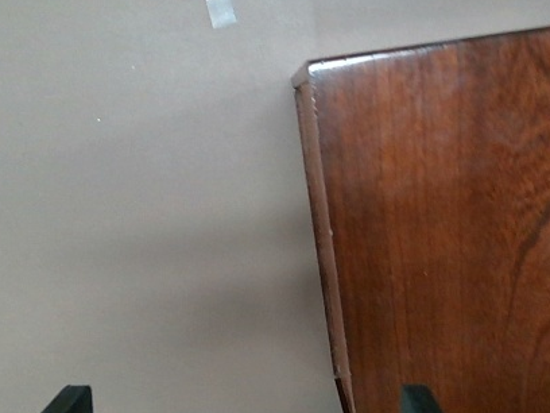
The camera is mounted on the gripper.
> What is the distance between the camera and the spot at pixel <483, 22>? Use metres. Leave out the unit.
0.531
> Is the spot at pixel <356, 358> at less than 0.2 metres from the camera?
no
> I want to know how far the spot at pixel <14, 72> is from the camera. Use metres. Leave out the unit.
0.526
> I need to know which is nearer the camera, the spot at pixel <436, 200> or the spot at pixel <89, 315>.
spot at pixel <436, 200>
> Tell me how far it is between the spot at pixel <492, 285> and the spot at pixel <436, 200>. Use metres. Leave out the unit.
0.075
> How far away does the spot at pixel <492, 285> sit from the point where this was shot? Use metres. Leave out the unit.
0.362
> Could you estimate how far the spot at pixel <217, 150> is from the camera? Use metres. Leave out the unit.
0.547
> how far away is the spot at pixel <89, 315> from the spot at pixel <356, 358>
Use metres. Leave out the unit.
0.334
